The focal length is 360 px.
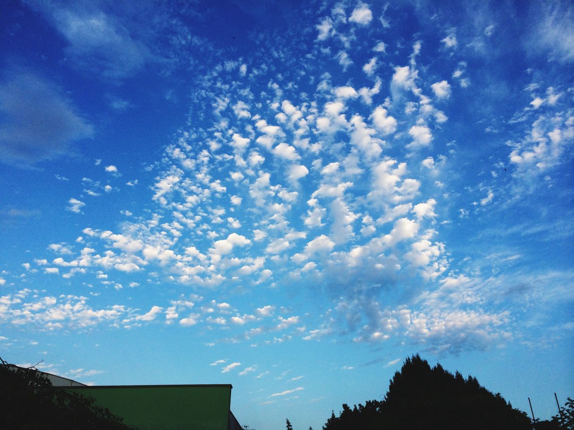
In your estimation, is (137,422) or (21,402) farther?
(137,422)

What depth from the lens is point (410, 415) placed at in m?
26.8

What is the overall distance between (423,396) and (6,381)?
32.6 metres

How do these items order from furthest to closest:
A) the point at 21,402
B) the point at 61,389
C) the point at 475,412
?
the point at 475,412
the point at 61,389
the point at 21,402

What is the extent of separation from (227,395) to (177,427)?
8.70 feet

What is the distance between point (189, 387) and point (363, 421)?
123ft

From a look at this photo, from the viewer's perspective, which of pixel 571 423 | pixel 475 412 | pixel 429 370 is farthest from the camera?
pixel 429 370

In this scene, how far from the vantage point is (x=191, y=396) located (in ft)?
59.4

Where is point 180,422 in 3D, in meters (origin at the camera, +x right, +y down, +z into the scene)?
(-5.12, 10.02, 17.61)

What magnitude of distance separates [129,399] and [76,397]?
16310 mm

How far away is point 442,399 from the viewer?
27.2 m

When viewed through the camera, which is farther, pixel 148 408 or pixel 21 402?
pixel 148 408

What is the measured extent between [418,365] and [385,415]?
982 inches

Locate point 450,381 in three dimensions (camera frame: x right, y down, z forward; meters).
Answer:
(22.30, 22.79, 49.72)

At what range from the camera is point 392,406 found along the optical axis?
38188mm

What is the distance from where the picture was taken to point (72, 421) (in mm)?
4301

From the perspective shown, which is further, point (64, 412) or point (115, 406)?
point (115, 406)

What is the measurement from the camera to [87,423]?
15.2ft

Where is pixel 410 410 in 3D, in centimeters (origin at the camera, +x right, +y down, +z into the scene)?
(922, 1463, 2730)

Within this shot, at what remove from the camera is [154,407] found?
1805cm

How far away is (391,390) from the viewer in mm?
52469

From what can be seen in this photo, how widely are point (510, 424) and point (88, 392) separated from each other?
25809mm

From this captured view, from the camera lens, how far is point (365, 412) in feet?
164
